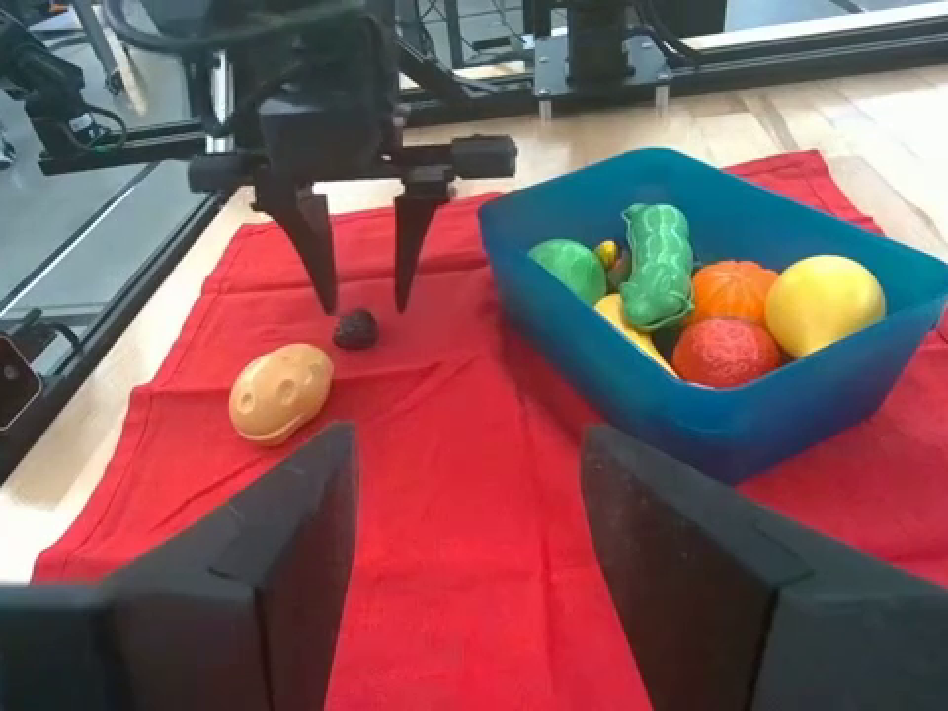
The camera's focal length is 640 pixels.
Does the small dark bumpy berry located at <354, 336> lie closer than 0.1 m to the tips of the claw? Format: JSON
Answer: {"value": false}
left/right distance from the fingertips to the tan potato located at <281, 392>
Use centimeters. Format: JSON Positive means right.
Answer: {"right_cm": -7.7}
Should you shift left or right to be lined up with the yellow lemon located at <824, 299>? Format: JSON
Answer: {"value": "right"}
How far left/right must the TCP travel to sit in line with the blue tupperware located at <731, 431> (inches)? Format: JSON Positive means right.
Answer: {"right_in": 4.1}
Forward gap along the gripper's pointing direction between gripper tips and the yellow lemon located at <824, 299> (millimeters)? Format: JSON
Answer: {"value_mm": 153}
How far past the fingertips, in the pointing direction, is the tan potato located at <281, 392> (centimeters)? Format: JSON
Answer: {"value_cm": 19.3}
